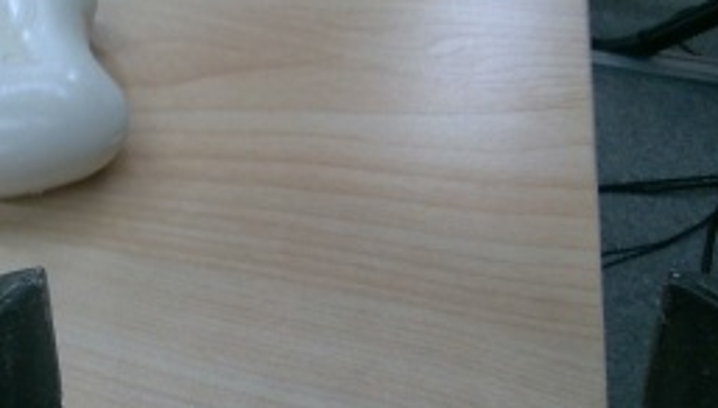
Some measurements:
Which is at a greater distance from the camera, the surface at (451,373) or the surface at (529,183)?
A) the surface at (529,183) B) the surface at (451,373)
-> A
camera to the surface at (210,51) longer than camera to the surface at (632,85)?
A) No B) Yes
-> A
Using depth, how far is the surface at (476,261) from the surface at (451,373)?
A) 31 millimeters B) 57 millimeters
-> A
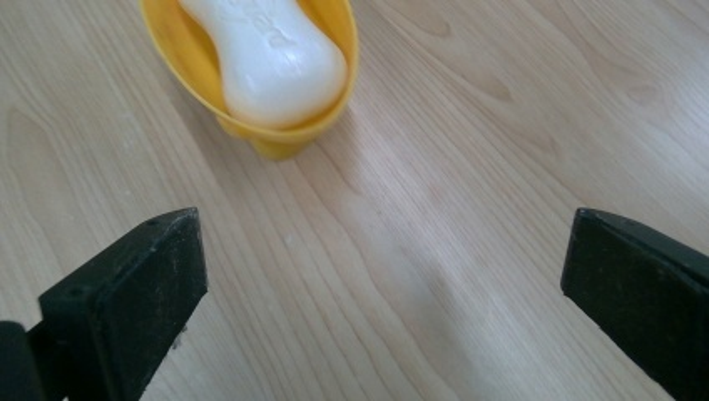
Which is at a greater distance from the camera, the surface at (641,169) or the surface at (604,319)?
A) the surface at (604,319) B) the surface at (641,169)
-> B
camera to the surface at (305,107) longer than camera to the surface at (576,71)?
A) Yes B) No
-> B
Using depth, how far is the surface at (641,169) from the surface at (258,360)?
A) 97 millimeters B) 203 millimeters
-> B
